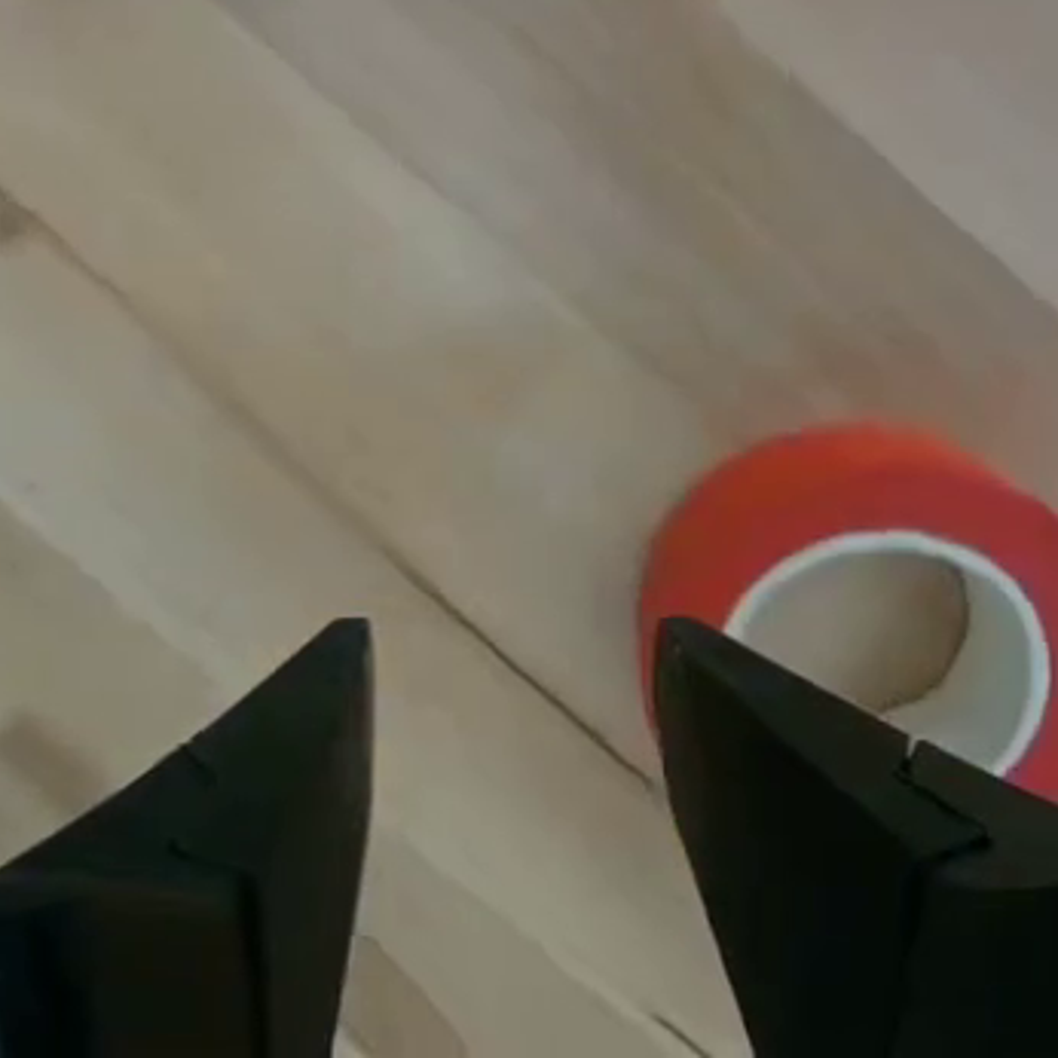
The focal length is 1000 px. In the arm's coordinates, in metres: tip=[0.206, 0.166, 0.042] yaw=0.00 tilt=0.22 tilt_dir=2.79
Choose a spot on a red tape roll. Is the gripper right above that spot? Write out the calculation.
Red tape roll: pixel (836, 493)
Going straight down, the gripper lands at: (583, 513)
Offset right in the picture ≈ 0.037 m
Offset up in the picture ≈ 0.009 m
Picture right, in the arm's axes = (cos(yaw), sin(yaw)) = (cos(0.00), sin(0.00)) = (1.000, 0.000)
Picture up, in the arm's axes = (-sin(yaw), cos(yaw)) = (0.000, 1.000)
Move = offset right * picture right + offset up * picture up = 0.037 * (1.000, 0.000) + 0.009 * (0.000, 1.000) = (0.037, 0.009) m
New position = tip + move = (0.206, 0.166) + (0.037, 0.009) = (0.243, 0.175) m
Length of the move = sqrt(0.037^2 + 0.009^2) = 0.038 m
Lined up (within 0.02 m)? 0.038 >= 0.02, so no
